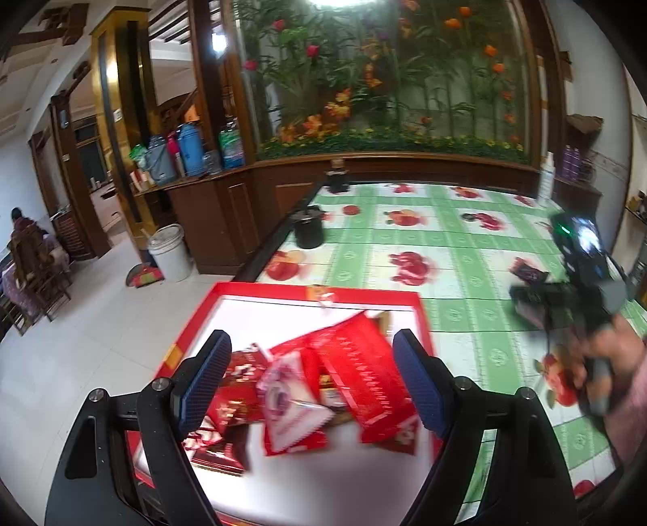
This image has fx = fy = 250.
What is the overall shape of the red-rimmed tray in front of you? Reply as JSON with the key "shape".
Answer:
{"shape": "rectangular"}
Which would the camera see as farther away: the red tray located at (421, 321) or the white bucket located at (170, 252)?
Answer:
The white bucket
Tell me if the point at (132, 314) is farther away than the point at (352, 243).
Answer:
Yep
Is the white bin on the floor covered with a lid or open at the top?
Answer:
Covered with a lid
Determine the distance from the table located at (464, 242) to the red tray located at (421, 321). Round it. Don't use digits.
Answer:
Twenty-four centimetres
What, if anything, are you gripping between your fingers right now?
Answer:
Your gripper isn't holding anything; its fingers are apart, with the red packets beyond them.
